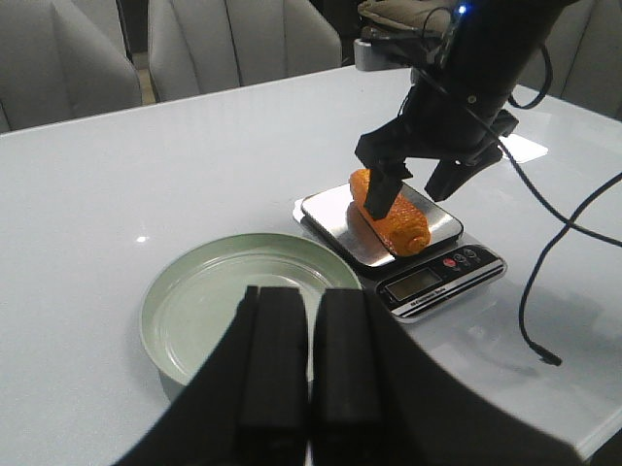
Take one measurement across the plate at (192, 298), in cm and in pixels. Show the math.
Physical size ≈ 19.4 cm
Edge pixels: (141, 332), (344, 263)
Size in the image = √((344 − 141)² + (332 − 263)²) = 214 px
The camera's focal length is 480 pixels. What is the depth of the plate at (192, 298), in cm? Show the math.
Distance = focal length × physical size ÷ size in the image = 480 × 19.4 ÷ 214 = 43.5 cm
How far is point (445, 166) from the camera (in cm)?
41.6
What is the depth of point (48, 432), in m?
0.353
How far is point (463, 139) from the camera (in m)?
0.366
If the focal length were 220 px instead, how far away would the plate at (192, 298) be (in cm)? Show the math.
Distance = focal length × physical size ÷ size in the image = 220 × 19.4 ÷ 214 = 19.9 cm
